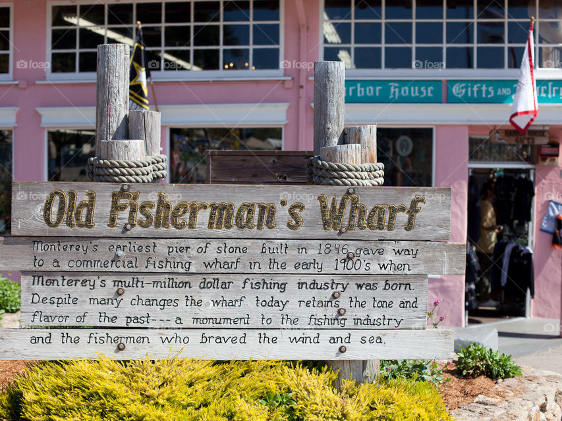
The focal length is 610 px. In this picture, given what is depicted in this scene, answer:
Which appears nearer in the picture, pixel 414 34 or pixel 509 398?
pixel 509 398

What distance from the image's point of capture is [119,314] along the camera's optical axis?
3489mm

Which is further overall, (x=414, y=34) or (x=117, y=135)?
(x=414, y=34)

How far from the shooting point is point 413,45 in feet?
29.2

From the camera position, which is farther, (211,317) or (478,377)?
(478,377)

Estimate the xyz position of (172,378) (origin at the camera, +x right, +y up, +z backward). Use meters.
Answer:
(-0.59, -0.92, -3.32)

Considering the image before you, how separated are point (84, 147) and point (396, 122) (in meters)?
4.75

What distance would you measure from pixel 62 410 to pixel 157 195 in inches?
50.2

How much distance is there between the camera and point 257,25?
909 centimetres

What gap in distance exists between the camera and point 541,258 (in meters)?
9.53

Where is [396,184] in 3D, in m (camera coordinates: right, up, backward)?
(1.71, 0.39, -8.98)

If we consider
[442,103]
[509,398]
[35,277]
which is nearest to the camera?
[35,277]

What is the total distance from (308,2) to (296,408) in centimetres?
686

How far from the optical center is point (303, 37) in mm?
8858

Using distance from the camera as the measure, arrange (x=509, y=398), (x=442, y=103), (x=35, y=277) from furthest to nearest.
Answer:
(x=442, y=103), (x=509, y=398), (x=35, y=277)

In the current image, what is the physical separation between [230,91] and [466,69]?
11.3 feet

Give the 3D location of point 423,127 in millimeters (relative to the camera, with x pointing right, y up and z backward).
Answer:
(2082, 1214, -8818)

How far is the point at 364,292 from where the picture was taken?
140 inches

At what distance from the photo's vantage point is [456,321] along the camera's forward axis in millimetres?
8784

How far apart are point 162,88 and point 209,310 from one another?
627 centimetres

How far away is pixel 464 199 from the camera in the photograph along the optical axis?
28.7ft

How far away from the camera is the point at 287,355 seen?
349 centimetres

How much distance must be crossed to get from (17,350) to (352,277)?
1.95 m
